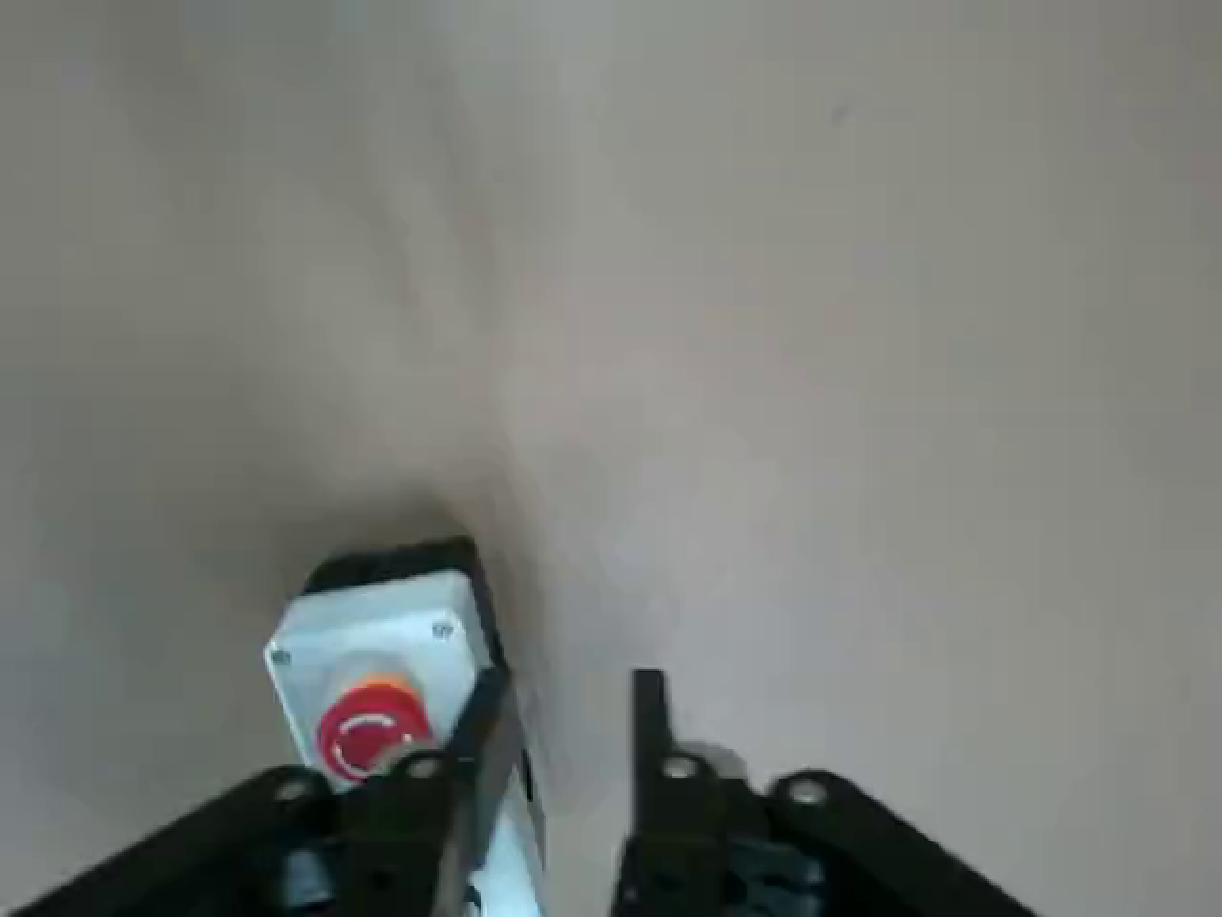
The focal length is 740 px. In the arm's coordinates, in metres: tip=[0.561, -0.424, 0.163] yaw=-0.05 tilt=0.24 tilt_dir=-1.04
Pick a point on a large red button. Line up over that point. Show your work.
Large red button: at (367, 734)
Spot straight below the gripper: (547, 460)
Offset right in the image ≈ -0.065 m
Offset up in the image ≈ -0.063 m
Image right, in the arm's axes = (cos(yaw), sin(yaw)) = (cos(-0.05), sin(-0.05)) = (0.999, -0.050)
Image up, in the arm's axes = (-sin(yaw), cos(yaw)) = (0.050, 0.999)
Move = offset right · image right + offset up · image up = -0.065 · (0.999, -0.050) + (-0.063) · (0.050, 0.999) = (-0.068, -0.060) m
Goal = tip + move = (0.561, -0.424) + (-0.068, -0.060) = (0.493, -0.484) m
Length of the move = √((-0.068)² + (-0.060)²) = 0.091 m
Lined up before moving (within 0.02 m)? 0.091 ≥ 0.02, so no
